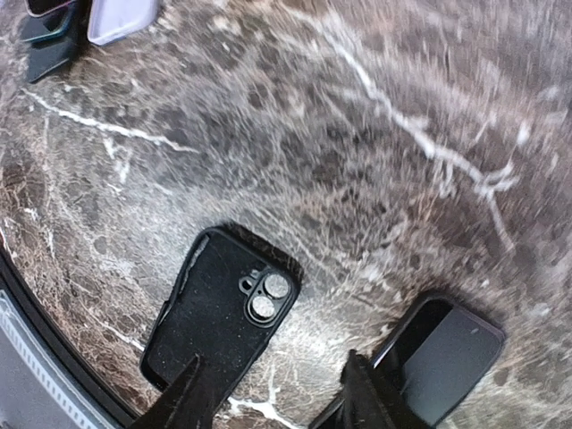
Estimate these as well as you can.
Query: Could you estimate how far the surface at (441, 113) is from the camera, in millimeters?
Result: 163 millimeters.
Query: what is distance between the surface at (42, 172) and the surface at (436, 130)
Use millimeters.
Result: 345 millimeters.
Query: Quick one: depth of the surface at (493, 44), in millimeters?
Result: 148 millimeters.
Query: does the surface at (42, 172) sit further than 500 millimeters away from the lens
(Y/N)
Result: N.
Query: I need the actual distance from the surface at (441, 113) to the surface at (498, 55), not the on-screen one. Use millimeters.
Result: 66 millimeters.
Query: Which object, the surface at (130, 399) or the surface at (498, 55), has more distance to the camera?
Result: The surface at (130, 399).
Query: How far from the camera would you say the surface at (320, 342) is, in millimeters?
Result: 189 millimeters.
